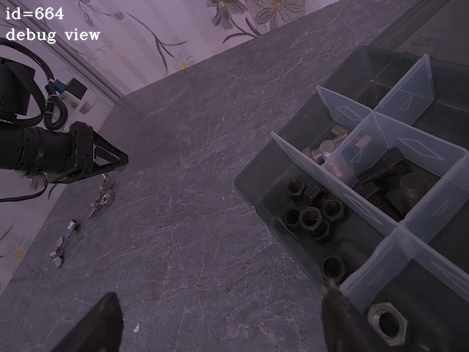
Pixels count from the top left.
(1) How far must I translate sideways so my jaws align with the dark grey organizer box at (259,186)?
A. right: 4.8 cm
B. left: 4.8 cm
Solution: A
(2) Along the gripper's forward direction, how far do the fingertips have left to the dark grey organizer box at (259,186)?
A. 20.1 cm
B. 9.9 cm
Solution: A
